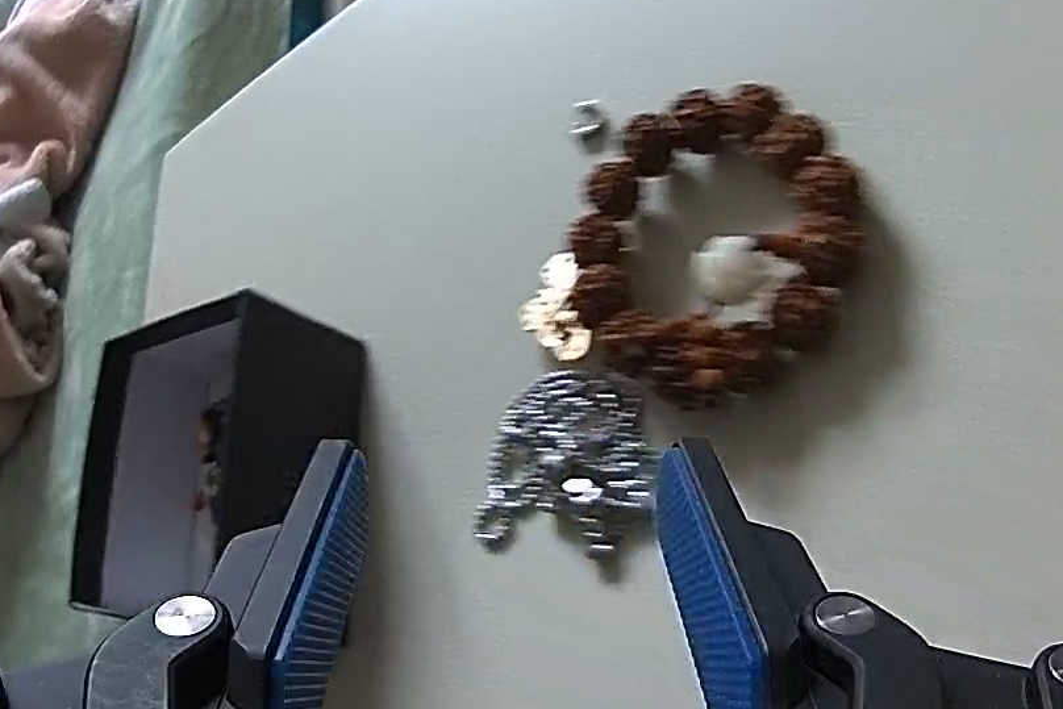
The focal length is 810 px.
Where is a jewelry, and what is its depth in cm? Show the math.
Position in the image: (571, 453)
Edge pixels: (562, 523), (580, 371)
Apparent span = sqrt((580 - 562)**2 + (523 - 371)**2) = 153 px
True span ~ 4.5 cm
Depth = focal length * true span / apparent span = 810 * 4.5 / 153 = 23.8 cm
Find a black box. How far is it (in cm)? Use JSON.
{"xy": [242, 387], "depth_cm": 24.9}
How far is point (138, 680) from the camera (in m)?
0.065
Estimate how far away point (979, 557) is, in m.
0.149
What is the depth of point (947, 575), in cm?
15.2
